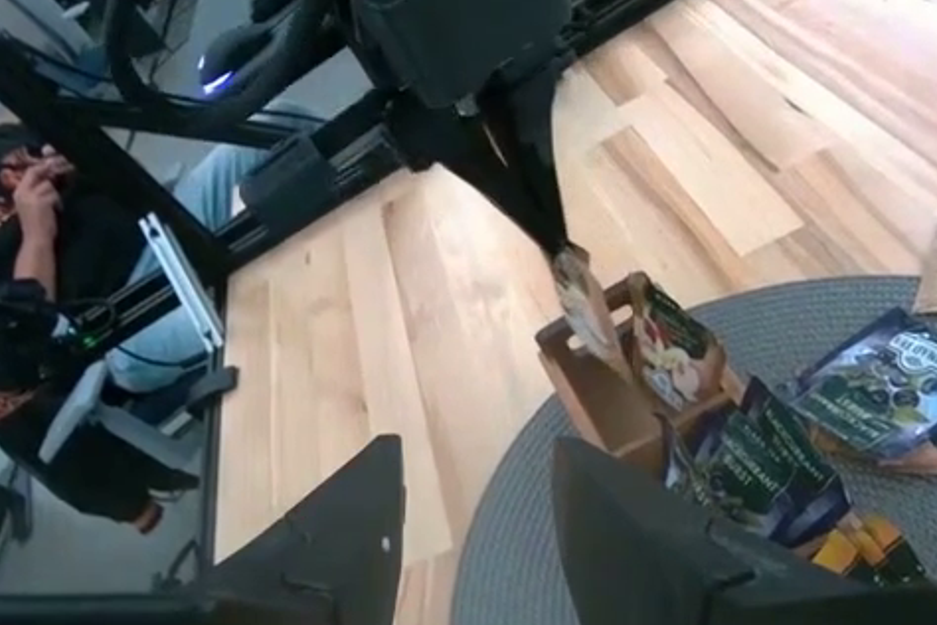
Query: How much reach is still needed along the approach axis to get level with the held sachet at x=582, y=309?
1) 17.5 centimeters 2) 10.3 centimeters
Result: 1
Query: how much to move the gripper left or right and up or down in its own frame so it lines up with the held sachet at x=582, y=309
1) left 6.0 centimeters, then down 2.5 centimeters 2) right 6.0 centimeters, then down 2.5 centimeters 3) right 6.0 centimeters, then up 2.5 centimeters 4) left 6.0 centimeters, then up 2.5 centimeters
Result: 2
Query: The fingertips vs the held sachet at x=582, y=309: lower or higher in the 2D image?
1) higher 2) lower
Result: 2
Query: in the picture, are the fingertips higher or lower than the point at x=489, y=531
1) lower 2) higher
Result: 2
